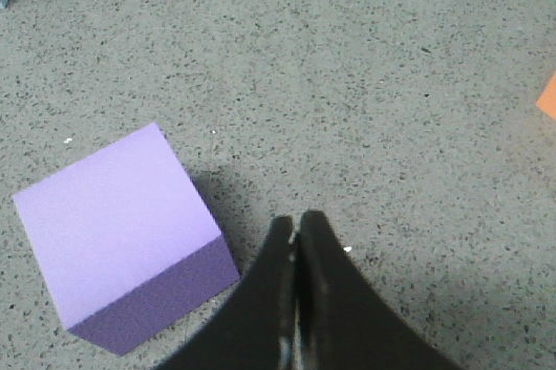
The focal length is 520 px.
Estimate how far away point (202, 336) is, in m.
0.070
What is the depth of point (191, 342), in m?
0.069
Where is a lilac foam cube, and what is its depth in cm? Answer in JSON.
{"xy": [131, 251], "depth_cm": 19.0}
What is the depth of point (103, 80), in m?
0.305
